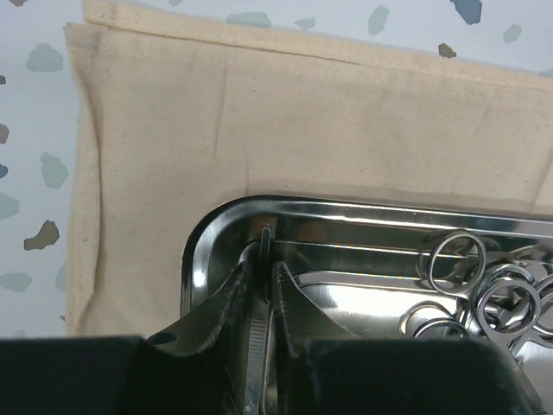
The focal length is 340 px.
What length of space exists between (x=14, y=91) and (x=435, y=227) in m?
0.19

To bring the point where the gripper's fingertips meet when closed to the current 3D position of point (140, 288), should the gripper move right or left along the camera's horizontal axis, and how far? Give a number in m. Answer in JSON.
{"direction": "left", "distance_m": 0.056}

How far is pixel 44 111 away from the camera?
142mm

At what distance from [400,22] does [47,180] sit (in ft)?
0.54

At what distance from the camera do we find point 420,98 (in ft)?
0.45

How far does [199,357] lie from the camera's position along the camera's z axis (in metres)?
0.05

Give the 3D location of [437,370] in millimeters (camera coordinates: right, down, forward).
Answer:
(15, 15, 32)

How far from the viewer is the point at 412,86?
13.5cm

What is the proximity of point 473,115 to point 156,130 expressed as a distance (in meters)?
0.13

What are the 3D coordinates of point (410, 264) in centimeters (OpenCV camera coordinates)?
(5.7, 2.4, 14.8)

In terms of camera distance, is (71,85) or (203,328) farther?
(71,85)

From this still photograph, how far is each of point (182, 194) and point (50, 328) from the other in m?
0.10

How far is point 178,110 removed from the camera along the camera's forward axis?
0.450 ft

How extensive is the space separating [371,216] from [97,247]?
0.12m

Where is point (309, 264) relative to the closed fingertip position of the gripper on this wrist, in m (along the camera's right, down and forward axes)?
(0.020, 0.000, 0.001)

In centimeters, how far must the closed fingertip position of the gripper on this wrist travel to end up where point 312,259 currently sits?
2.2

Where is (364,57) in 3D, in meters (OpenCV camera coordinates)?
(0.033, -0.061, 0.133)

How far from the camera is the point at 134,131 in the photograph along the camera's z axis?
139 mm

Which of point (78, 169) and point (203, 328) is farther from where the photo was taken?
point (78, 169)

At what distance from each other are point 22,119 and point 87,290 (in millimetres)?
79

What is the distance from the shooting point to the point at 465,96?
13.5 cm

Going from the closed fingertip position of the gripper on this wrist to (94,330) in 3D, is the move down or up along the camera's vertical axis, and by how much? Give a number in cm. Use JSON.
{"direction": "down", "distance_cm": 3.2}

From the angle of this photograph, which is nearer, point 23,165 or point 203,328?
point 203,328

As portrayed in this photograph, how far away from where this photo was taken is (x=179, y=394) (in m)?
0.05

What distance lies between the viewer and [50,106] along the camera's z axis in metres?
0.14
